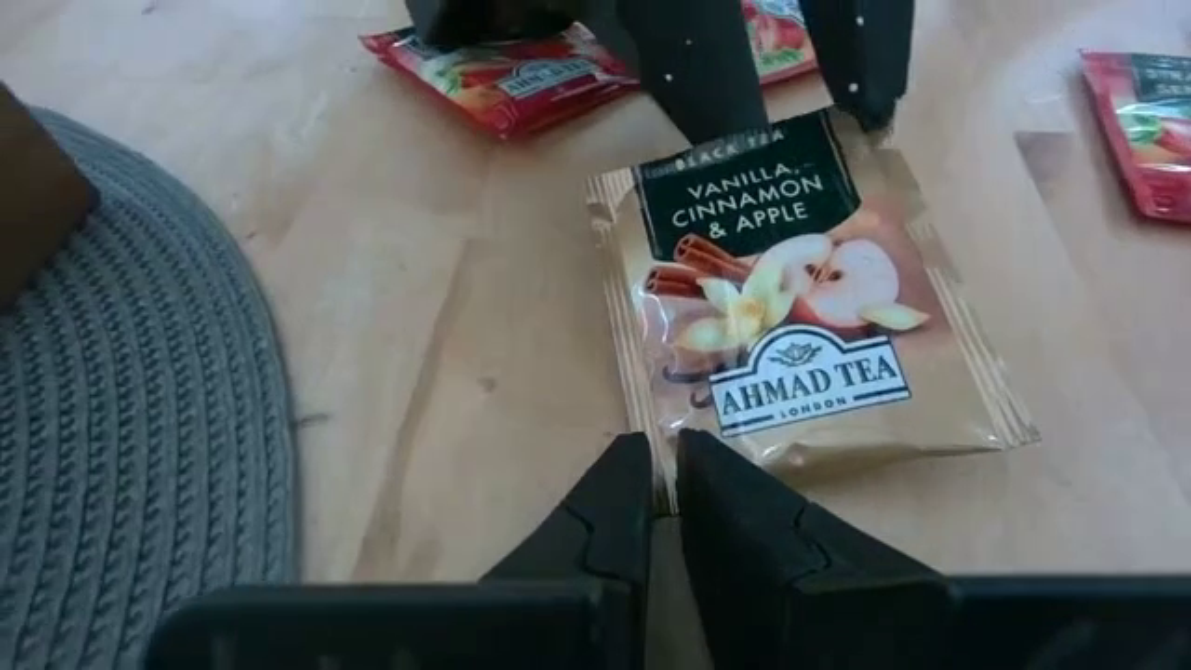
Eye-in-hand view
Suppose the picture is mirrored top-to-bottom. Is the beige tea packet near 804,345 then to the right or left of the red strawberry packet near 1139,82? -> left
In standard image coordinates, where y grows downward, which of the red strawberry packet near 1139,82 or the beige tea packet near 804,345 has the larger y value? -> the beige tea packet
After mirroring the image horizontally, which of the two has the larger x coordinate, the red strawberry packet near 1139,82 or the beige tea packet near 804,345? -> the beige tea packet
